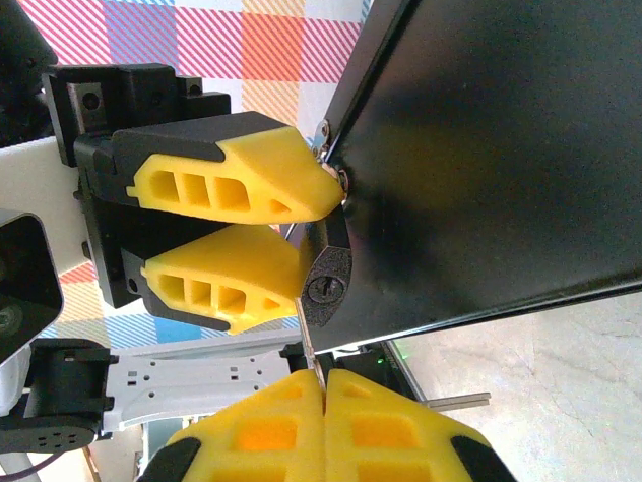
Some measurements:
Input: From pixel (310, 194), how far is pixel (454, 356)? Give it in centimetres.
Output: 32.6 centimetres
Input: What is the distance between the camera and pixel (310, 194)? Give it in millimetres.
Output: 123 millimetres
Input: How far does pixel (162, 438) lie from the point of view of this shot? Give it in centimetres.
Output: 96.1 centimetres
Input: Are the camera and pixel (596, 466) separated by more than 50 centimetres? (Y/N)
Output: N
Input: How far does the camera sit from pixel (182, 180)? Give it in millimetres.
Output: 126 millimetres
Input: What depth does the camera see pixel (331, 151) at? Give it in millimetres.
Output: 154 millimetres
